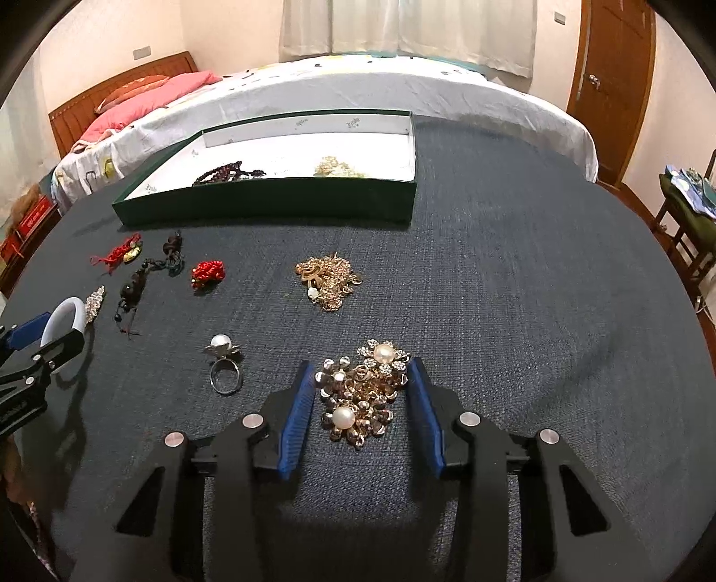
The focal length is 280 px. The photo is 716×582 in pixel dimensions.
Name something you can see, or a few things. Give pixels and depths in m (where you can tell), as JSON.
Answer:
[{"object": "pearl ring", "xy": [223, 365]}, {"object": "gold charm", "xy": [121, 255]}, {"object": "red knot", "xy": [208, 273], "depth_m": 0.157}, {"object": "dark cord pendant", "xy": [129, 292]}, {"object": "green tray", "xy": [269, 206], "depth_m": 0.196}, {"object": "bed", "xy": [358, 85], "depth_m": 0.404}]

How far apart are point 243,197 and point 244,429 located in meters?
0.18

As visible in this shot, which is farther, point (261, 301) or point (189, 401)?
point (261, 301)

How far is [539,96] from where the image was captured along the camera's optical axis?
1233mm

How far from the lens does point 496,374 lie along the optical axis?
0.12 metres

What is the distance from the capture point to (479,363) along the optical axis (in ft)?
0.42

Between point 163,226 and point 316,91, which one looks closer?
point 163,226

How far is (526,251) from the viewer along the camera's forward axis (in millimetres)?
179

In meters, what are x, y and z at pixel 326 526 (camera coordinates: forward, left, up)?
(0.084, 0.014, -0.093)

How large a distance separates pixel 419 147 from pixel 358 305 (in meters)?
0.26

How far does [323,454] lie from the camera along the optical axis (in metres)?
0.10

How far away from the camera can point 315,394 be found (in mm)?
119

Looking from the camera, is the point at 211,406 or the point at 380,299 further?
the point at 380,299

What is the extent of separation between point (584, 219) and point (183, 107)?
85.6 cm

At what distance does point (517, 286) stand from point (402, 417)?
0.11m

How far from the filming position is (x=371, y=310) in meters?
0.15

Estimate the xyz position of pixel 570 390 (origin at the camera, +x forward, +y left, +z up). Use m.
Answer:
(0.112, -0.115, -0.049)

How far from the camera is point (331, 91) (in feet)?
1.37
